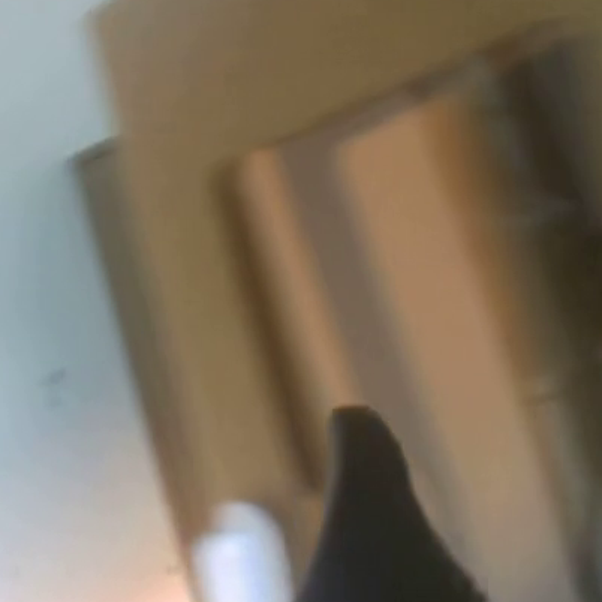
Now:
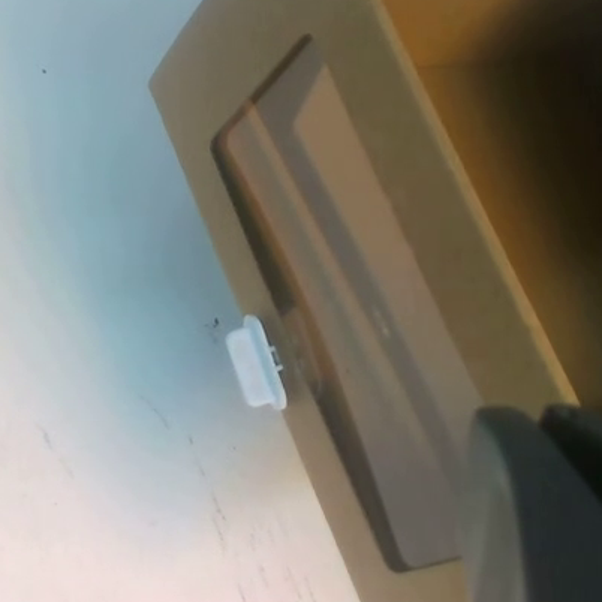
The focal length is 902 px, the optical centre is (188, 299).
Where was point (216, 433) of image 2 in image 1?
[40, 566]
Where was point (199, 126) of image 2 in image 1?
[190, 149]
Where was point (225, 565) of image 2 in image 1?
out of view
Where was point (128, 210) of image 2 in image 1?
out of view
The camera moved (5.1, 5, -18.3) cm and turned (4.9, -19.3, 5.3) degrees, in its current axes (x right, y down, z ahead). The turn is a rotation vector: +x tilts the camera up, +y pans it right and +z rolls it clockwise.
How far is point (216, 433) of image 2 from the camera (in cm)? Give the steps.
In image 1: (40, 566)
Lens distortion: small
Corrected for the turn = (40, 566) rotated by (-4.9, 19.3, -5.3) degrees = (377, 654)
Disparity in y = 654 − 433 = 221 px
Pixels from centre = 654 − 299 = 355 px
Depth = (focal length × move down − pixels from centre × move ahead) ÷ disparity = (902 × 5 − 355 × (-18.3)) ÷ 221 = (4510 − (-6496.5)) ÷ 221 = 11006.5 ÷ 221 = 49.8 cm
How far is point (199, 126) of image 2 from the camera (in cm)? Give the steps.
In image 1: (190, 149)
Lens distortion: small
Corrected for the turn = (190, 149) rotated by (-4.9, 19.3, -5.3) degrees = (493, 208)
Disparity in x = 493 − 199 = 294 px
Pixels from centre = 493 − 188 = 305 px
Depth = (focal length × move right − pixels from centre × move ahead) ÷ disparity = (902 × 5.1 − 305 × (-18.3)) ÷ 294 = (4600.2 − (-5581.5)) ÷ 294 = 10181.7 ÷ 294 = 34.6 cm
